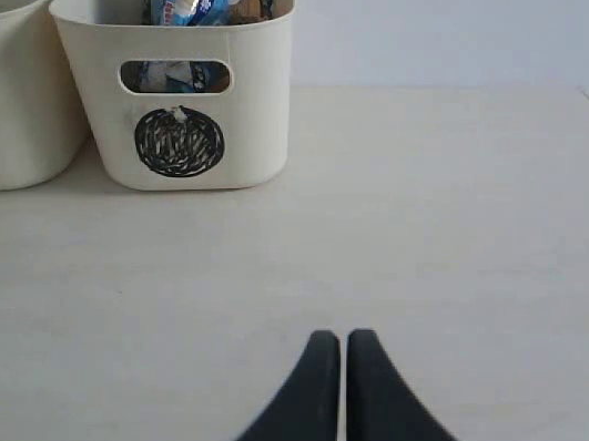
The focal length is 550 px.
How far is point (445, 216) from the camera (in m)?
0.451
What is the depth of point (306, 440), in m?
0.075
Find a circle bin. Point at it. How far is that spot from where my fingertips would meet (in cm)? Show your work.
Where the fingertips would meet: at (348, 366), depth ≈ 12.0 cm
Circle bin: at (223, 140), depth ≈ 43.6 cm
Forward = object depth - fingertip depth = 43.6 - 12.0 = 31.6 cm
Right of the fingertips ≈ -10.1 cm
Down from the fingertips ≈ -9.6 cm
Total distance = sqrt(forward^2 + right^2 + down^2) = sqrt(31.6^2 + (-10.1)^2 + (-9.6)^2) = 34.5 cm
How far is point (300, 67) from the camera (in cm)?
64.4
